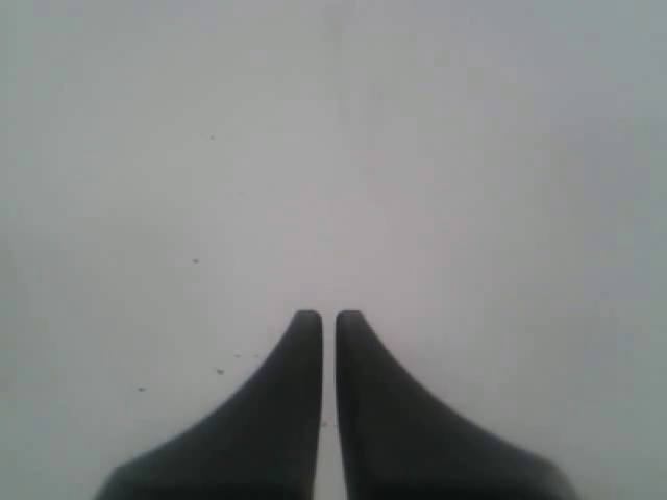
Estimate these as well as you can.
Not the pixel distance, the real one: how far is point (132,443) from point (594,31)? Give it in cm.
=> Approximately 68.9cm.
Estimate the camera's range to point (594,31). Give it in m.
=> Depth: 0.594m.
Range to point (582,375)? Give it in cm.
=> 62.7cm or so.
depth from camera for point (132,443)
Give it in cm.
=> Close to 55.7cm.
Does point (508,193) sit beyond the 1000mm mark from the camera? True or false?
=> false
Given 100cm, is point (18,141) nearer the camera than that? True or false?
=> true
